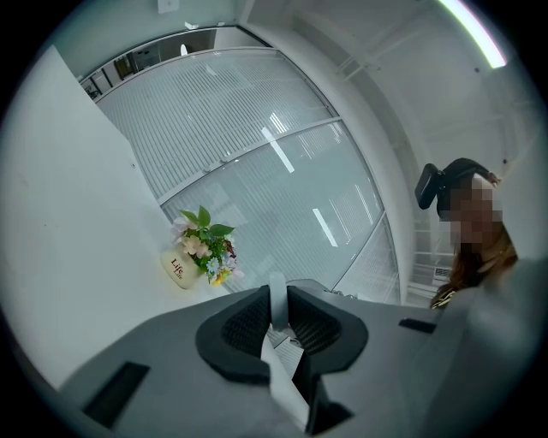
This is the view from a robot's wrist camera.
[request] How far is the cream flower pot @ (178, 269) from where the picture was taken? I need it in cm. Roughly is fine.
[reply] 27 cm
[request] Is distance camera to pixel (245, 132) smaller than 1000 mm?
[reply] Yes
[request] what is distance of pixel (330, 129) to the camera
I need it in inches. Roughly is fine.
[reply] 36 in
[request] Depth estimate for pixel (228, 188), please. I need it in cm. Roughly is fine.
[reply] 60 cm
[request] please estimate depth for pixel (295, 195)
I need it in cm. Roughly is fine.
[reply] 75 cm
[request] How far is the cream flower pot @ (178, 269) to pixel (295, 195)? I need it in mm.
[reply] 662 mm
